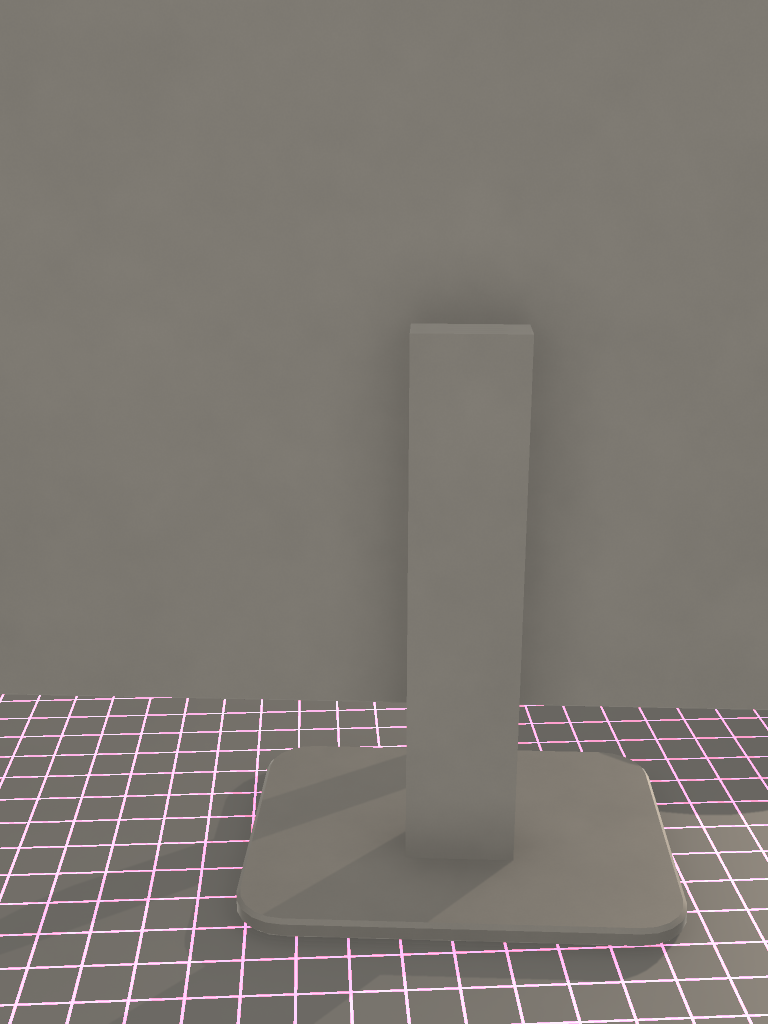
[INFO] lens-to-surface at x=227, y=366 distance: 60cm
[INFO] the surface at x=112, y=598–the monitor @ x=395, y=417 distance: 17cm
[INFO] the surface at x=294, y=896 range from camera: 62cm
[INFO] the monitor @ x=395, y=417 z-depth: 60cm
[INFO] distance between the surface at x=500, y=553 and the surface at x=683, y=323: 14cm
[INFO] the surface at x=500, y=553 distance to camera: 59cm
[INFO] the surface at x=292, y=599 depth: 63cm
